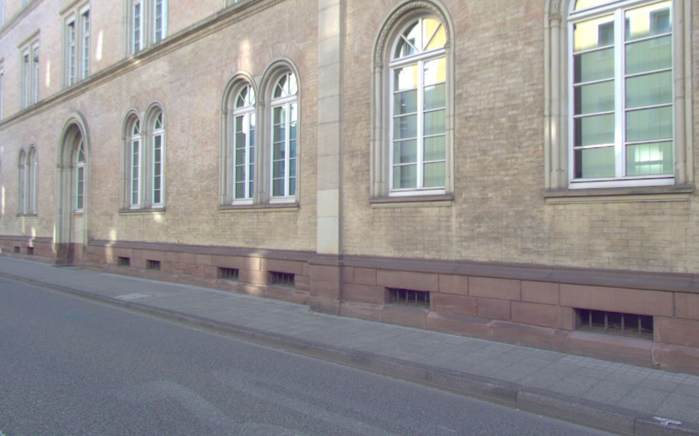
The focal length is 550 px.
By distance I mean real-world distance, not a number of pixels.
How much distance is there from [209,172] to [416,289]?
21.7 ft

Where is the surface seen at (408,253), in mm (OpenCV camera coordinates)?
(853, 496, 7901)

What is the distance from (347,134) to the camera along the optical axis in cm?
879

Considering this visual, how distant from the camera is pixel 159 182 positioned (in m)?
14.6

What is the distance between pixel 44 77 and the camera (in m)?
21.3

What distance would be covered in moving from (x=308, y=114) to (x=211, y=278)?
4.43 m

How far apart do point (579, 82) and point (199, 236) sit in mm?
9047

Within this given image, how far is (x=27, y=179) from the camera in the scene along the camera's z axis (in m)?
22.6

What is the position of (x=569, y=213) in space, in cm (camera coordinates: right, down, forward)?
(252, -5, 620)

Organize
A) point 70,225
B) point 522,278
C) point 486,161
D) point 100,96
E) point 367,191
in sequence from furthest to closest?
point 70,225 → point 100,96 → point 367,191 → point 486,161 → point 522,278

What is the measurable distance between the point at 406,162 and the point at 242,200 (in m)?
4.42

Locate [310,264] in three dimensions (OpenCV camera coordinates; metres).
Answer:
(-0.65, 0.76, 9.29)

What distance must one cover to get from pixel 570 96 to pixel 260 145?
253 inches

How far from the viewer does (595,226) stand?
5984 mm

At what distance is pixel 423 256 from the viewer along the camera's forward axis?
7685mm

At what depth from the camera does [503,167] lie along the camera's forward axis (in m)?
6.80

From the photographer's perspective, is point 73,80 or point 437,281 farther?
point 73,80

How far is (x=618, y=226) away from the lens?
5809 mm

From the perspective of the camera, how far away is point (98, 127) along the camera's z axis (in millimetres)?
17272

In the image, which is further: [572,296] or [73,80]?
[73,80]

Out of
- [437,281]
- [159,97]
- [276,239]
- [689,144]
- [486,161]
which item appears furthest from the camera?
[159,97]

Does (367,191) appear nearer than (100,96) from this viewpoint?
Yes

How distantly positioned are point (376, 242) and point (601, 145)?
346 cm
